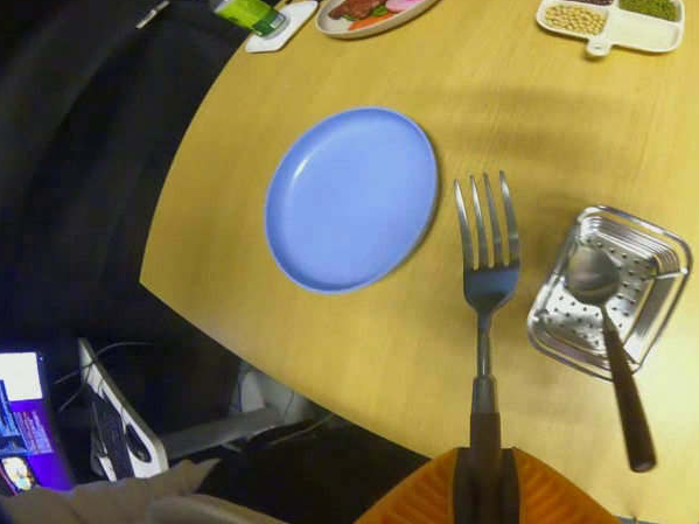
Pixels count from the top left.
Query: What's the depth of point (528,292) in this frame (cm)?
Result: Approx. 28.4 centimeters
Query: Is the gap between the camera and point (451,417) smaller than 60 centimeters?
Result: Yes
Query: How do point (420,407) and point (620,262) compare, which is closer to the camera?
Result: Point (620,262)
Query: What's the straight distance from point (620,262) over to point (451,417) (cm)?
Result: Approx. 21.6 centimeters
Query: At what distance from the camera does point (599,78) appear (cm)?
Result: Approx. 26.6 centimeters
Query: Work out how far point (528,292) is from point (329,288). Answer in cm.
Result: Approx. 18.9 centimeters
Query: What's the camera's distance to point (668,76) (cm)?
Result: Approx. 22.5 centimeters
